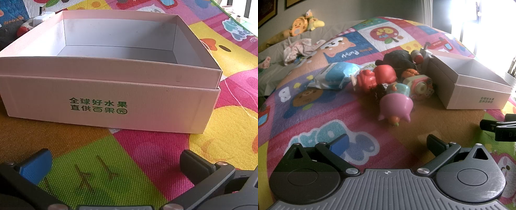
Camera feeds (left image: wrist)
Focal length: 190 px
distance from camera to the play mat near (244, 75)	28.2 cm
distance from camera to the open pink cardboard box near (107, 95)	15.5 cm
distance from camera to the surface at (239, 168)	14.8 cm
